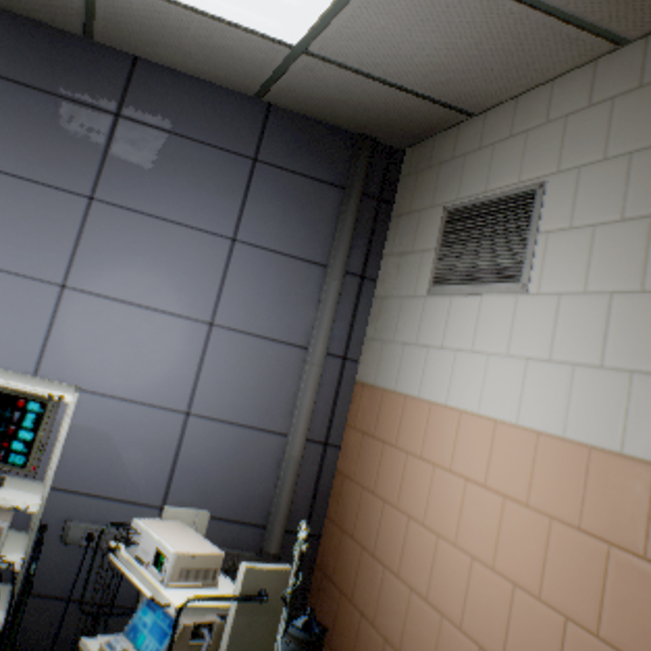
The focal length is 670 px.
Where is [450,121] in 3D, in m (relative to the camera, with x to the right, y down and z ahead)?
(0.67, -1.11, 3.48)

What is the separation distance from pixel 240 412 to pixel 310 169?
1.45 metres

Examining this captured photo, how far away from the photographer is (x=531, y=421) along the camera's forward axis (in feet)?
8.35

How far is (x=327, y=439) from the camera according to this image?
397 centimetres

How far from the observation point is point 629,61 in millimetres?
2407

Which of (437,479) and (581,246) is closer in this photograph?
(581,246)

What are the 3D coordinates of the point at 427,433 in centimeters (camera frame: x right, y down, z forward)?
(45, 45, 317)

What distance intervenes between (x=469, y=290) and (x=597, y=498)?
112 cm

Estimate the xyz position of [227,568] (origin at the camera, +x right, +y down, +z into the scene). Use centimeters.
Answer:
(-53, 122, 373)

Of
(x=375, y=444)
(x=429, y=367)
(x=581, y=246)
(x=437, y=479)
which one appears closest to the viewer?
(x=581, y=246)

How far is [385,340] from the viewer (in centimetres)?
377

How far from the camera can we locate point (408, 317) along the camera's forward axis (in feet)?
11.7

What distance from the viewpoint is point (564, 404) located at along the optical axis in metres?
2.41

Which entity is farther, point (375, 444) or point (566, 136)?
point (375, 444)

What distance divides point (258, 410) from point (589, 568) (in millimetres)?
2006

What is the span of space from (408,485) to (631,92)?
6.28ft

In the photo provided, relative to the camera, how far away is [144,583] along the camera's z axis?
252 centimetres

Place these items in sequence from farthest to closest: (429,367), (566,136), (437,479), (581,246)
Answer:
(429,367)
(437,479)
(566,136)
(581,246)

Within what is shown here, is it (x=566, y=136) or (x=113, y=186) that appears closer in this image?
(x=566, y=136)

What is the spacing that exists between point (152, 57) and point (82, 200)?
0.89 meters

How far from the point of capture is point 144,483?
362 cm

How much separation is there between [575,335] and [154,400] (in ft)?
7.11

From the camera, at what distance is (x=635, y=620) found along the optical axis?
202cm
